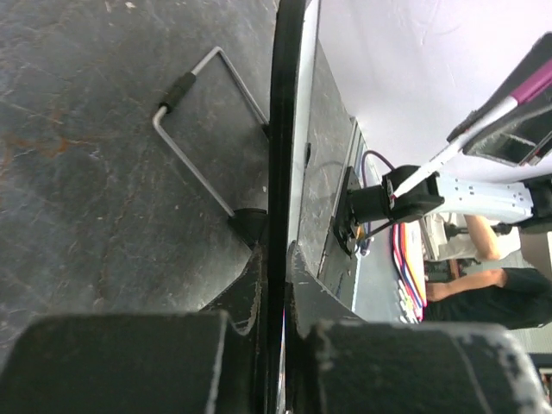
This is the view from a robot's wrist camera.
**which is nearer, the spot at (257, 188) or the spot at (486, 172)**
The spot at (257, 188).

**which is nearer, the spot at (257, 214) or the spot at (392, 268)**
The spot at (257, 214).

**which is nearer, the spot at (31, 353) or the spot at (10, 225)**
The spot at (31, 353).

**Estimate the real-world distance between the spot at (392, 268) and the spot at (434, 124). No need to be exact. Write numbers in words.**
Three hundred sixty-seven millimetres.

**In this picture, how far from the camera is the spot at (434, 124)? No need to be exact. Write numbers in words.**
Eight hundred four millimetres.

